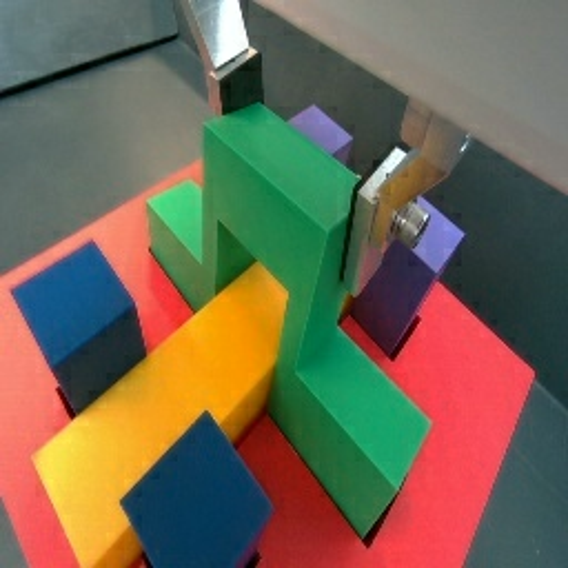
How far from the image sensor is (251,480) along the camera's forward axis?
99 mm

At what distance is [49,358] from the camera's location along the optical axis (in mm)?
109

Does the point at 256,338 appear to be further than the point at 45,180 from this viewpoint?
No

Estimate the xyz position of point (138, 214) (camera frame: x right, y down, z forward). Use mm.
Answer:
(-87, -33, 216)

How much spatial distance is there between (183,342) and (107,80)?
0.321 metres

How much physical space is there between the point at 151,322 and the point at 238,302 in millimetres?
53

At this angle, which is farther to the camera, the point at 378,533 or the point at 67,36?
the point at 67,36

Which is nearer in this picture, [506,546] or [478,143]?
[506,546]

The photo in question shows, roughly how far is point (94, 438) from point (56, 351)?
0.095 feet

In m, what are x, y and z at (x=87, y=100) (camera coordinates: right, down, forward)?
(-0.193, -0.139, 0.347)

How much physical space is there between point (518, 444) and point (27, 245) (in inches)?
14.61

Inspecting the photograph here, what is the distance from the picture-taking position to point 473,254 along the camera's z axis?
27.7cm

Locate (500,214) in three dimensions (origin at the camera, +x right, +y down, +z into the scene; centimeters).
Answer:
(16.8, -3.9, 25.8)

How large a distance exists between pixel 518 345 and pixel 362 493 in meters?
0.212

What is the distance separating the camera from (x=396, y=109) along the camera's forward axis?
0.287m

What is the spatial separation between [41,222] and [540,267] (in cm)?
37.8

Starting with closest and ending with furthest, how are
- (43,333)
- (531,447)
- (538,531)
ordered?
(43,333) < (538,531) < (531,447)

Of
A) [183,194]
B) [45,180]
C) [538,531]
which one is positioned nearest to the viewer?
[183,194]

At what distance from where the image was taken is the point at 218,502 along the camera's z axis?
9.6 centimetres

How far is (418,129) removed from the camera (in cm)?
9.2

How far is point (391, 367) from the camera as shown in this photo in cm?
19.0

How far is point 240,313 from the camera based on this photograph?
158 mm

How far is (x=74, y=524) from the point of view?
0.363 feet
